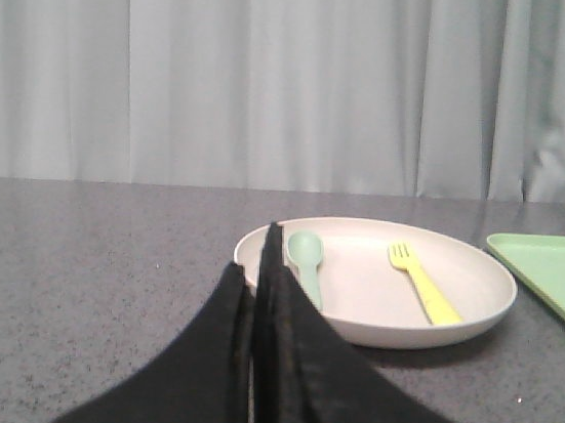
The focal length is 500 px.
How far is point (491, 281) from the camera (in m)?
0.424
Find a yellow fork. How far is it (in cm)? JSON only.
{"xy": [441, 313], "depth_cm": 37.6}
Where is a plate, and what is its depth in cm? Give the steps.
Location: (370, 305)
Edge pixels: (320, 279), (515, 295)
Size in pixels = sqrt((515 - 320)^2 + (295 - 279)^2) = 196 px
Real size: about 15.5 cm
Depth = focal length * real size / size in pixels = 500 * 15.5 / 196 = 39.5 cm
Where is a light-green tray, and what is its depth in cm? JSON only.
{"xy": [553, 264], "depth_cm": 51.4}
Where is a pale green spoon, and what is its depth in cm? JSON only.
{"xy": [305, 244], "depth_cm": 48.4}
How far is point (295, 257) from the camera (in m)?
0.468
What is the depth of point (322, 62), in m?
0.741
